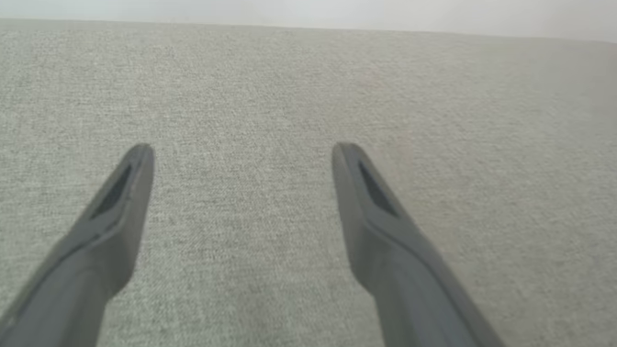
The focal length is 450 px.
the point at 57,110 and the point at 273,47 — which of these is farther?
the point at 273,47

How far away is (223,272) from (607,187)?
0.223 m

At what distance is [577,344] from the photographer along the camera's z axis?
17.6 cm

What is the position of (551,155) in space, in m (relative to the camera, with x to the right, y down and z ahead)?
(0.138, -0.011, 0.280)

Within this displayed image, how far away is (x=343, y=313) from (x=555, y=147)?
20.2 centimetres

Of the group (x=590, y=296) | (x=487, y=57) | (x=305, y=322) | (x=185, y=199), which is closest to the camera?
(x=305, y=322)

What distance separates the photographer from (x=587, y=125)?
0.330 meters

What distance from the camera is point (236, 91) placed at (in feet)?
0.791

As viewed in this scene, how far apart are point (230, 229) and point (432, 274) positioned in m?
0.098

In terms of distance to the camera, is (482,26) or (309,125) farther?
(482,26)

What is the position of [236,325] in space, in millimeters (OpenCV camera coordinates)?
(-22, 46, 138)

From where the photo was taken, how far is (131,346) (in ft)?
0.405

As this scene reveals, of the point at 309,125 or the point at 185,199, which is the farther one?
the point at 309,125

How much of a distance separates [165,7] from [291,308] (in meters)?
0.410

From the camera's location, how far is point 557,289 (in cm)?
19.4

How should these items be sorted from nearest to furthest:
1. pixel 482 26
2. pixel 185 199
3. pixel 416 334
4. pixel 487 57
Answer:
pixel 416 334
pixel 185 199
pixel 487 57
pixel 482 26

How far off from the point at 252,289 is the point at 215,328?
0.019m

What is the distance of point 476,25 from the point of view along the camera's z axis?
645 mm

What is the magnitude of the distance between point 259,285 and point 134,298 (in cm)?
4.0

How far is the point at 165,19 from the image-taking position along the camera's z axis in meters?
0.467

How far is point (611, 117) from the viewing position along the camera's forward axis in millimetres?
354

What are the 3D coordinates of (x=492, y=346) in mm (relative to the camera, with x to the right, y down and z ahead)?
(26, 24, 69)

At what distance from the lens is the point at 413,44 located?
0.386m
